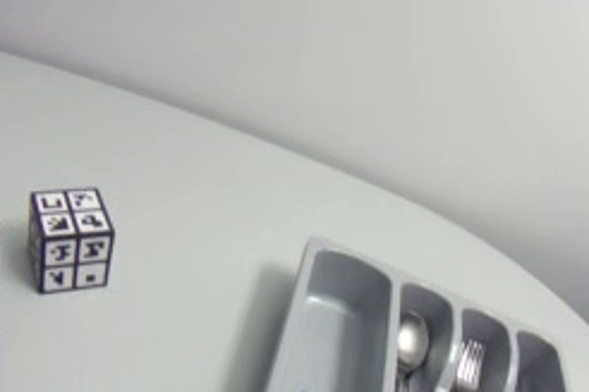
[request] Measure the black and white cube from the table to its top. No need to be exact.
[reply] 0.06 m
